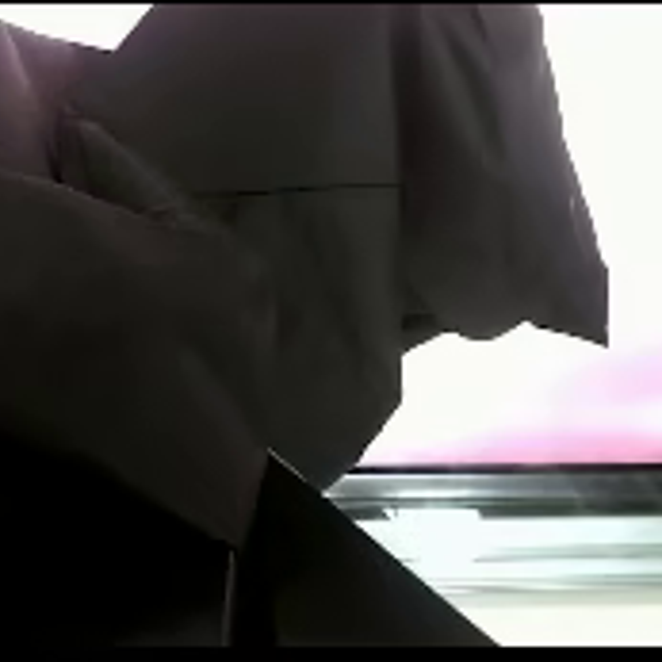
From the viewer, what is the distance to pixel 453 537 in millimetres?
405

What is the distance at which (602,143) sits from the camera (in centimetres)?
34.3

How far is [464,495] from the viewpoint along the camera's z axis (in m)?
0.402

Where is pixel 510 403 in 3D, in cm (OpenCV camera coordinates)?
(7.8, 3.2, 39.2)

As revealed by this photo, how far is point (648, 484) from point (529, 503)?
5.3 cm

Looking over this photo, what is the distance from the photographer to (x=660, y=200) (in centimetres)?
35.9

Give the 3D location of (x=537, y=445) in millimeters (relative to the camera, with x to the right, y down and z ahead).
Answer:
(91, 51, 400)

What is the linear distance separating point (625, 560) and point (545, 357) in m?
0.111

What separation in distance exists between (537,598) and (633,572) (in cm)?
4.5

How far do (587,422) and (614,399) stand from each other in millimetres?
15

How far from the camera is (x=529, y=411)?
15.51 inches

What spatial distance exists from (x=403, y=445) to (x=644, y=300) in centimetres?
11.5

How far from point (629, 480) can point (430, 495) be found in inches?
3.52

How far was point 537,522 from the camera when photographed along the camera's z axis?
0.408m

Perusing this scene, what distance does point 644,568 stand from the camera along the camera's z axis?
419 mm

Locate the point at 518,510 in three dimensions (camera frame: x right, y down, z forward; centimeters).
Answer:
(8.5, 8.2, 40.6)

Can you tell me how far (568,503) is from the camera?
40.8cm

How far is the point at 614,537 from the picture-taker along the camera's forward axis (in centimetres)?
41.5
